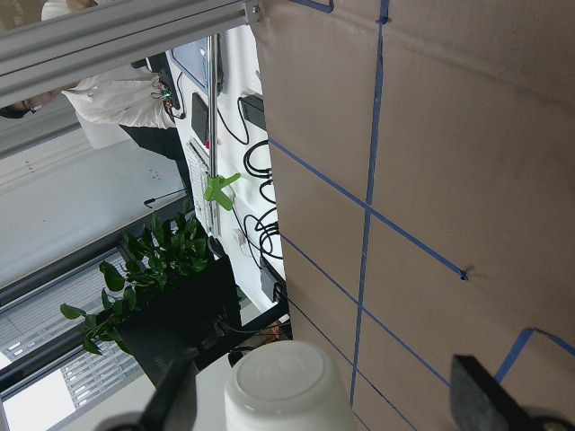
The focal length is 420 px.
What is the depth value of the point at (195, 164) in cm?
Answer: ~129.4 centimeters.
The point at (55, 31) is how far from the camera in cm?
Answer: ~42.3 centimeters.
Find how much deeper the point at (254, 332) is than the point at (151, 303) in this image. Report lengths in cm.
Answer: ~25.7 centimeters.
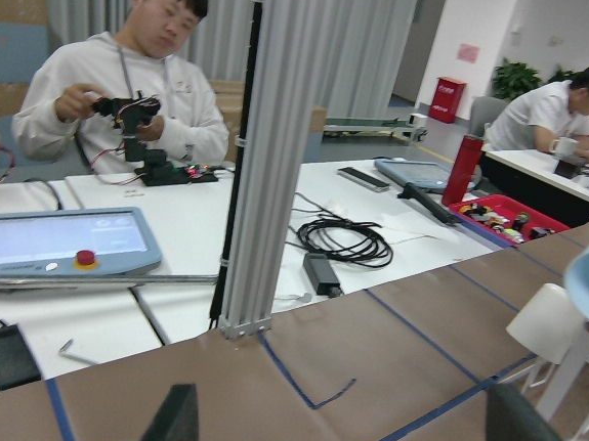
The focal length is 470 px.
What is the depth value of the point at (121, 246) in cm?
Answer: ~77.5 centimeters.
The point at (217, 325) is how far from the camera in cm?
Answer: ~57.9 centimeters.
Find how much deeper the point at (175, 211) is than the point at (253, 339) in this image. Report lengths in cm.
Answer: ~33.2 centimeters.
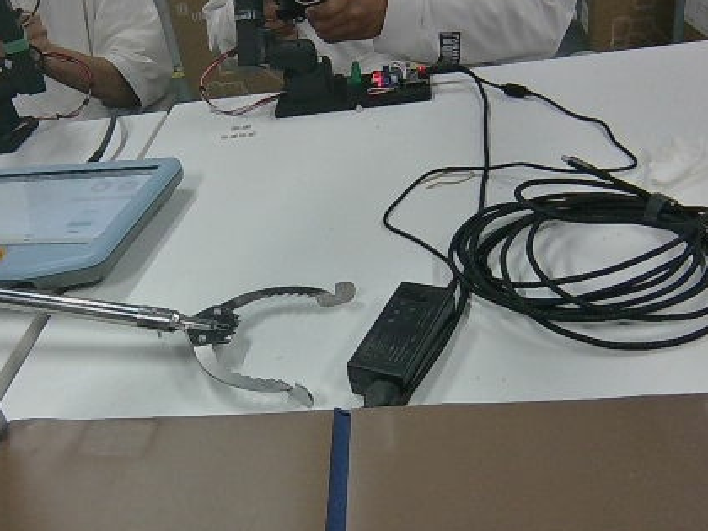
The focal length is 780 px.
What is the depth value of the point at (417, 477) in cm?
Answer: ~40.9 centimeters.
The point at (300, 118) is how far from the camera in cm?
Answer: ~100.0 centimeters.
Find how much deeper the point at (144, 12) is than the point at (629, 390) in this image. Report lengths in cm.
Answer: ~84.5 centimeters.
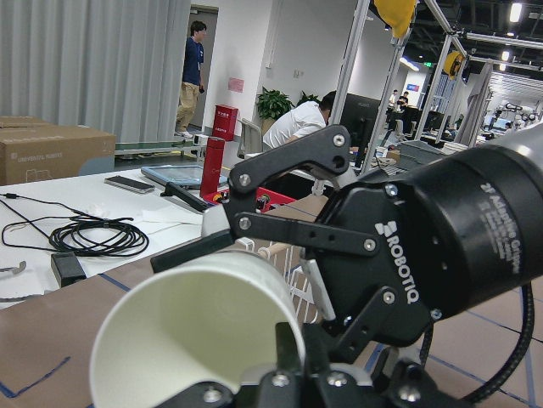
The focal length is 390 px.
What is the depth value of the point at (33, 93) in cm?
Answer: ~337.2 centimeters.
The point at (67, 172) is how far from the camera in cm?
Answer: ~295.1 centimeters.
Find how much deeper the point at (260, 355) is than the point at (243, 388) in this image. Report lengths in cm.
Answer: ~8.5 centimeters.
